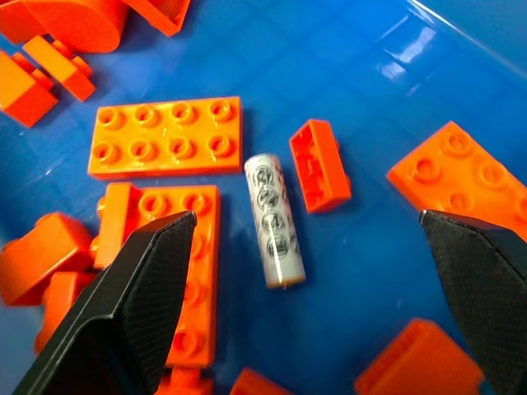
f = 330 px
The estimated width of the battery at pixel <273, 218> is 0.014 metres.
In the real world, the longest dimension of the battery at pixel <273, 218> is about 0.048 metres.
Measured end to end, the orange bricks at pixel <166, 137> is approximately 0.060 metres.
Seen from the camera, the orange bricks at pixel <166, 137> lies at a depth of 0.130 metres.
